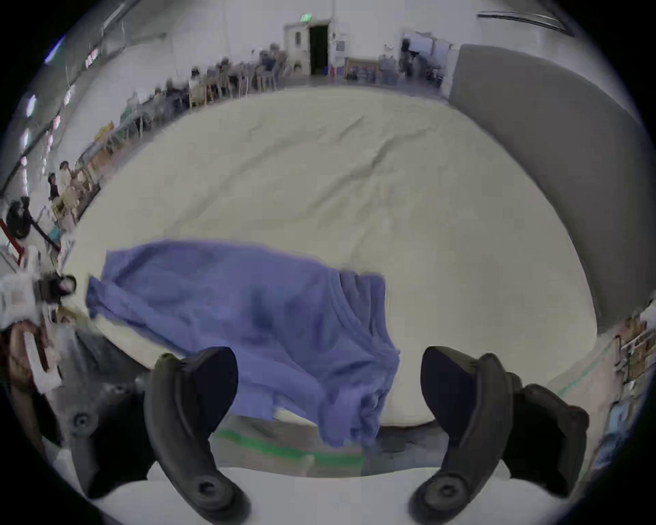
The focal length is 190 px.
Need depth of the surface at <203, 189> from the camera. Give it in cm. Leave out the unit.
34.4
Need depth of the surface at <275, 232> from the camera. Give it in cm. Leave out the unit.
28.0
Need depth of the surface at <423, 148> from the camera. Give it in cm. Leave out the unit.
41.6
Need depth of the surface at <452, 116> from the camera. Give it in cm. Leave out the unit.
66.8
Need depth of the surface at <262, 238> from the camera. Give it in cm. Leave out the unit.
27.6
